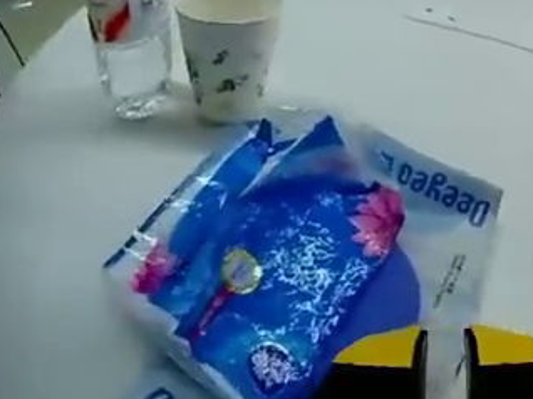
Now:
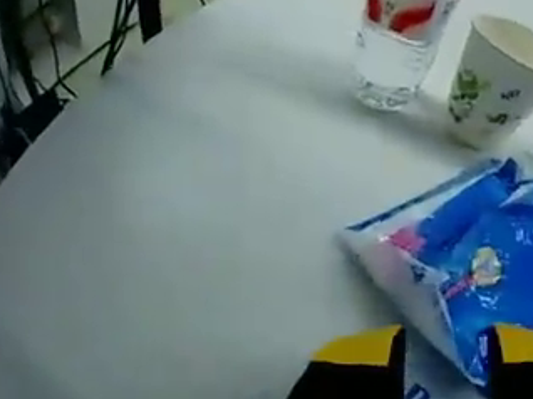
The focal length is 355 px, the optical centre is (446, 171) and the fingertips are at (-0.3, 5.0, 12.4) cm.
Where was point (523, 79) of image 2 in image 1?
[227, 36]
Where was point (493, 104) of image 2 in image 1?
[213, 74]
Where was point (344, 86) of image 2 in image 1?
[112, 106]
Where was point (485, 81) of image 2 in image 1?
[195, 54]
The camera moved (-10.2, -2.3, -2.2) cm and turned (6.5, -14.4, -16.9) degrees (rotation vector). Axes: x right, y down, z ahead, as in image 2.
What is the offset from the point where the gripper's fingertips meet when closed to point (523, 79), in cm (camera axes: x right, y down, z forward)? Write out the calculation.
In image 1: (227, 36)
Lens distortion: too large to triangulate
Depth by eye ≈ 20.8 cm
Right of the camera ≈ 4.7 cm
Down from the camera ≈ -5.6 cm
From the fingertips = (right, down, depth) - fingertips = (4.7, -5.6, 20.8) - (-0.3, 5.0, 12.4) = (5.0, -10.6, 8.4) cm
Would the fingertips close on that exact spot? no
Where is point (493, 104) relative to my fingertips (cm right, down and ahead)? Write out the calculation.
In image 1: (213, 74)
Lens distortion: too large to triangulate
Depth by eye ≈ 22.7 cm
Right of the camera = (x - centre x) × depth / focal length = (493 - 446) × 22.7 / 355 = 3.0 cm
Down from the camera = (y - centre y) × depth / focal length = (104 - 171) × 22.7 / 355 = -4.3 cm
From the fingertips = (right, down, depth) - fingertips = (3.0, -4.3, 22.7) - (-0.3, 5.0, 12.4) = (3.3, -9.3, 10.3) cm
Would the fingertips close on that exact spot? no
